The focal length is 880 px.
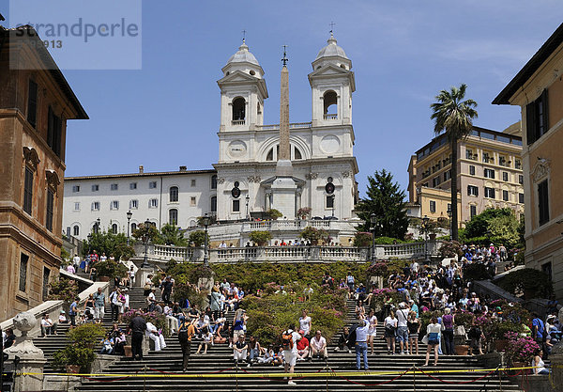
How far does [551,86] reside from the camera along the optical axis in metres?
35.3

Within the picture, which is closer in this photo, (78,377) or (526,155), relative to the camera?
(78,377)

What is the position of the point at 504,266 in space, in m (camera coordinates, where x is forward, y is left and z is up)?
(42.94, -10.93, -3.45)

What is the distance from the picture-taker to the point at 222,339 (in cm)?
2833

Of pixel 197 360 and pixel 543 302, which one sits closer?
pixel 197 360

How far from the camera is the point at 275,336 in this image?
28.1 metres

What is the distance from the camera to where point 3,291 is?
1217 inches

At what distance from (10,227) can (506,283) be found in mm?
19133

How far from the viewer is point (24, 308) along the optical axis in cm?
3278

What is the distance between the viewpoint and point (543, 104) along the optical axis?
36094 millimetres

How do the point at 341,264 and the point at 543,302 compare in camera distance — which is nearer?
the point at 543,302

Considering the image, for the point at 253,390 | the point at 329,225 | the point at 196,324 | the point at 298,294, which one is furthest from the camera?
the point at 329,225

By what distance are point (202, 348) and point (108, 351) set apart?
3.04 metres

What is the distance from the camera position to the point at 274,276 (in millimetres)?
46000

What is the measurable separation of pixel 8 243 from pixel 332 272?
22.3m

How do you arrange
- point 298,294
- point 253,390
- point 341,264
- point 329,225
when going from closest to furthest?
point 253,390
point 298,294
point 341,264
point 329,225

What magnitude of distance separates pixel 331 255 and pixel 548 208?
1862cm

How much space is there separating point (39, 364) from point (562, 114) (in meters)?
21.8

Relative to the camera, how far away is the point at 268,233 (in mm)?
62031

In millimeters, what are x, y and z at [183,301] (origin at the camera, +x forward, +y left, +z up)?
(35281, 3951, -4234)

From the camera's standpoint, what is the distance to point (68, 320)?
33.6 meters

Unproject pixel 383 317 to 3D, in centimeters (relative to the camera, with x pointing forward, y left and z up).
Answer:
(3278, -381, -453)

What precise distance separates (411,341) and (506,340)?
316 centimetres
